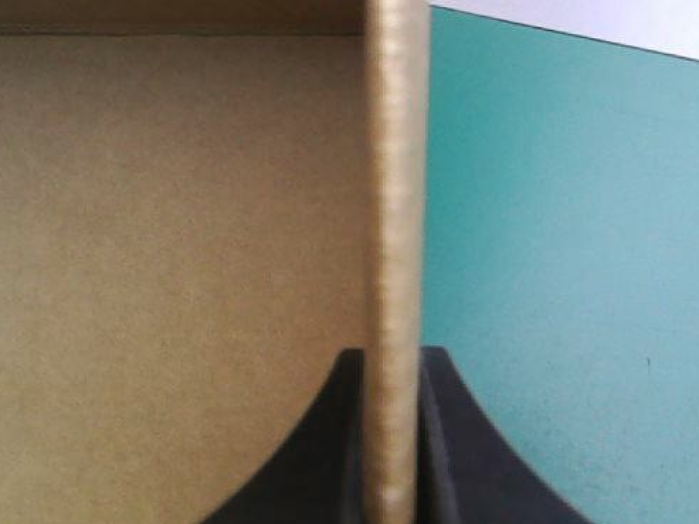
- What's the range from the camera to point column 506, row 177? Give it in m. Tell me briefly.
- Point column 506, row 177 sits 0.476 meters from the camera.
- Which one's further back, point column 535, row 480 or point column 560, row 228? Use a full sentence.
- Looking at point column 535, row 480 and point column 560, row 228, the one further back is point column 560, row 228.
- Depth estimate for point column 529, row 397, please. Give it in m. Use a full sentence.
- Point column 529, row 397 appears at a camera distance of 0.413 meters.
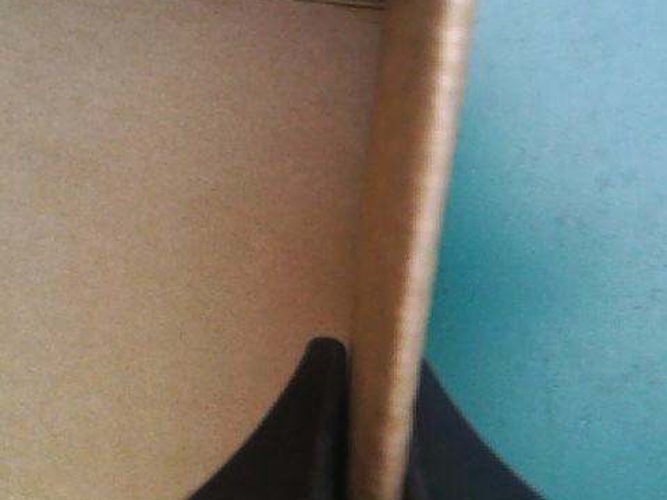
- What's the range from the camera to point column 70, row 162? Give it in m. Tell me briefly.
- Point column 70, row 162 sits 0.175 meters from the camera.
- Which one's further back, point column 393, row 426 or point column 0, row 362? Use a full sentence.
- Looking at point column 393, row 426 and point column 0, row 362, the one further back is point column 0, row 362.
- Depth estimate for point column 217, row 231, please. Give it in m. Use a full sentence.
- Point column 217, row 231 appears at a camera distance of 0.174 meters.
